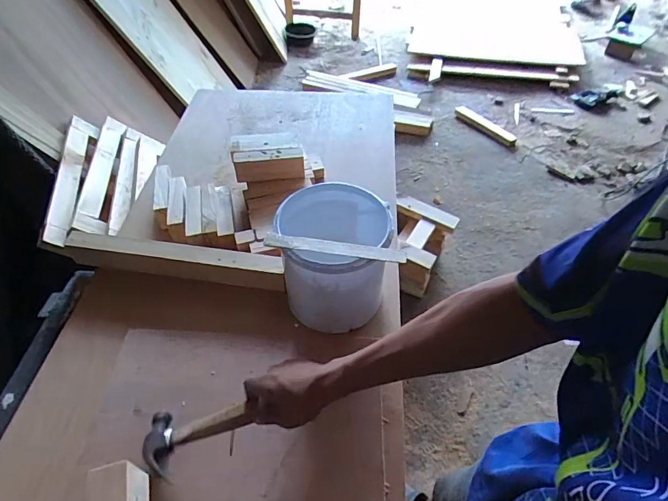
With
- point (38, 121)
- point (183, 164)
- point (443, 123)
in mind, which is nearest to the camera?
point (183, 164)

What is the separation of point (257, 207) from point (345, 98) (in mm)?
581

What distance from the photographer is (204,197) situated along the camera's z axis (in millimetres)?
899

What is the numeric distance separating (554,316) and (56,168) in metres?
1.58

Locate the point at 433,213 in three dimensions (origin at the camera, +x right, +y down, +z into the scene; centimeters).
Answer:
(39.0, -14.3, 166.9)

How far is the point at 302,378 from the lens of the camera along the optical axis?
1.713 ft

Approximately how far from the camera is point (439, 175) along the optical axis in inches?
88.15

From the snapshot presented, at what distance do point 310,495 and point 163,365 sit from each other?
1.034ft

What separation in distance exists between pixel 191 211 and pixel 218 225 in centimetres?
6.9

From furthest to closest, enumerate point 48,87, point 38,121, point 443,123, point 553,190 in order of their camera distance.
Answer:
1. point 443,123
2. point 553,190
3. point 48,87
4. point 38,121

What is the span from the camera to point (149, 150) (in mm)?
1626

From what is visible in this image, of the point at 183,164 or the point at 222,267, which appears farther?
the point at 183,164

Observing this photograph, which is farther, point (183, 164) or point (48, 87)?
point (48, 87)

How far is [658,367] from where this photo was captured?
255 millimetres

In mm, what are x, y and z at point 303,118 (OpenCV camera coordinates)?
(-88, -387, 1247)

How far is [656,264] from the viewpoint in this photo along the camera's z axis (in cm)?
29.9

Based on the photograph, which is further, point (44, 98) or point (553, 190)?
point (553, 190)

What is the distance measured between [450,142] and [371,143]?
1400 millimetres

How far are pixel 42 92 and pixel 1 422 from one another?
137.6cm

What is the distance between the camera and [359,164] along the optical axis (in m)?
1.14

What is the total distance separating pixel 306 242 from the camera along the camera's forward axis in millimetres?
622

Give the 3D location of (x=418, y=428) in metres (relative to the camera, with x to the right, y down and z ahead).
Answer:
(0.284, 0.596, 1.429)

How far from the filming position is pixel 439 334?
1.525 feet
